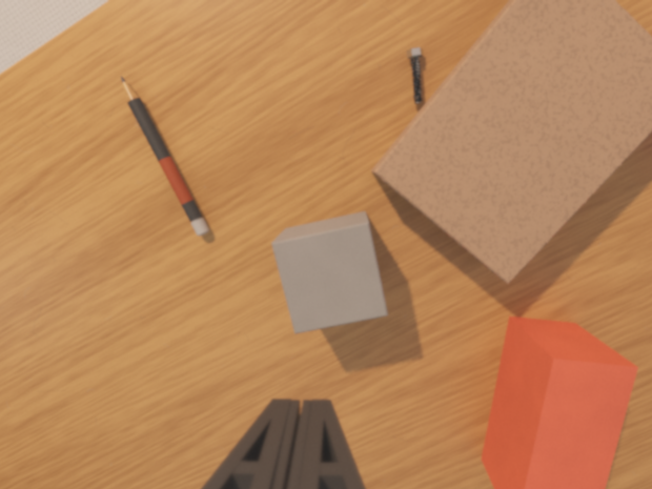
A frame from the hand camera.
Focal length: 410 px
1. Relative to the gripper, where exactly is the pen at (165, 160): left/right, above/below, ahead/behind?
The hand-frame displacement from the fingertips to the pen at (165, 160) is 9.1 centimeters left, 6.7 centimeters up and 14.6 centimeters forward.
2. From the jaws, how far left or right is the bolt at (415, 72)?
The horizontal offset in the image from the tool tip to the bolt at (415, 72) is 4.9 centimeters right.
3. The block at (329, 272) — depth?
Looking through the camera, the block at (329, 272) is about 20.5 centimeters away.
